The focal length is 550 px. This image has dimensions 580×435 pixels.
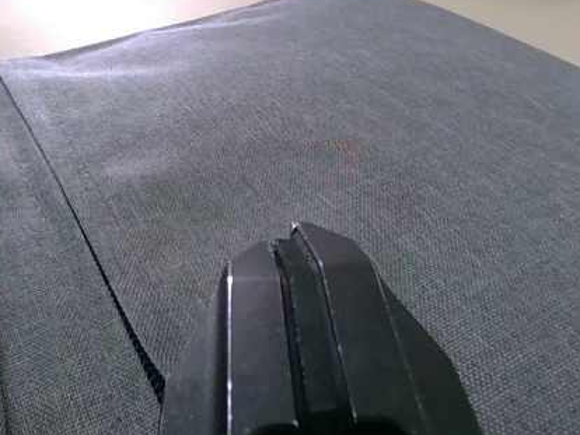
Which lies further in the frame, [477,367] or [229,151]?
[229,151]

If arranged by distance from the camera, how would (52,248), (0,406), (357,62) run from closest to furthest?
1. (0,406)
2. (52,248)
3. (357,62)

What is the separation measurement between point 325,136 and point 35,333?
89 millimetres

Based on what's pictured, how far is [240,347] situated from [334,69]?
138 mm

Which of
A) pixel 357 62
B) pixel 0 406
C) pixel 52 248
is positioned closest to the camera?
pixel 0 406

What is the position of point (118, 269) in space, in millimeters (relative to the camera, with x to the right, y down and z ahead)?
(-36, 11, 111)

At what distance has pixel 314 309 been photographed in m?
0.068

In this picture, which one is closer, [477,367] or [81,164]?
[477,367]

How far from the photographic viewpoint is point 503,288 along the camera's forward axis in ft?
0.363

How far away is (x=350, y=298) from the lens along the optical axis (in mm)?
69

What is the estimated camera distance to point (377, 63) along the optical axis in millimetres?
188

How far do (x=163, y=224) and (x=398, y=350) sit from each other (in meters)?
0.072

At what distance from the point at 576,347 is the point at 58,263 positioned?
0.101 meters

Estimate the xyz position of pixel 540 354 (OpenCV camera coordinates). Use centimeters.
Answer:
(4.3, 2.4, 9.9)

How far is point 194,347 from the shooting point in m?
0.067

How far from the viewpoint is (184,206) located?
0.127m

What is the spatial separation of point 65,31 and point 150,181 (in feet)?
0.724

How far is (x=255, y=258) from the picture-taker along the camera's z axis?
79 millimetres

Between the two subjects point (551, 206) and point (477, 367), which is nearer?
point (477, 367)

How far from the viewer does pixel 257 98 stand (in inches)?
6.54

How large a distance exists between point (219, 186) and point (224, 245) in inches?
0.83

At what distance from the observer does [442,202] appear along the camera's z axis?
13.1 cm

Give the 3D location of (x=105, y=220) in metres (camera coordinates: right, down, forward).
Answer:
(-0.043, 0.001, 0.123)
